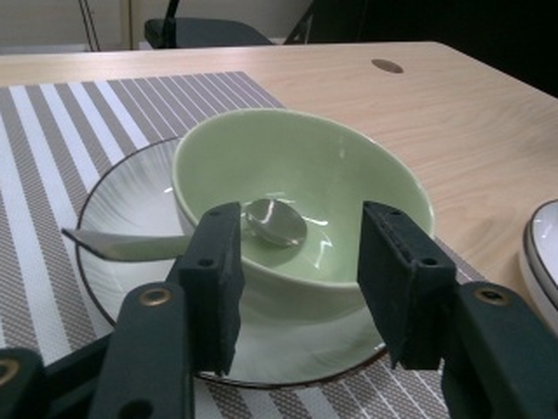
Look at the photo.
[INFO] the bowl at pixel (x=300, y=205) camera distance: 23.6 cm.
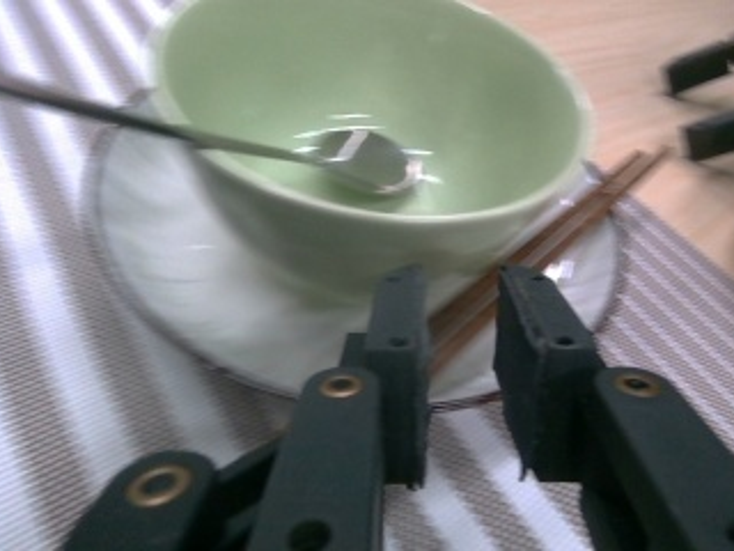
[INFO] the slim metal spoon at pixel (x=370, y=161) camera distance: 18.8 cm.
